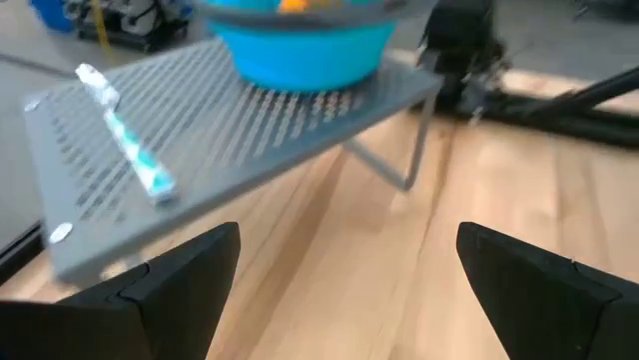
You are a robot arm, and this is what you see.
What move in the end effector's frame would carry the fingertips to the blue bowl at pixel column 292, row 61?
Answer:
left by 3.3 cm; up by 5.8 cm; forward by 15.8 cm
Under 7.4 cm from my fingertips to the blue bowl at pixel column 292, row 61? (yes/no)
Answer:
no
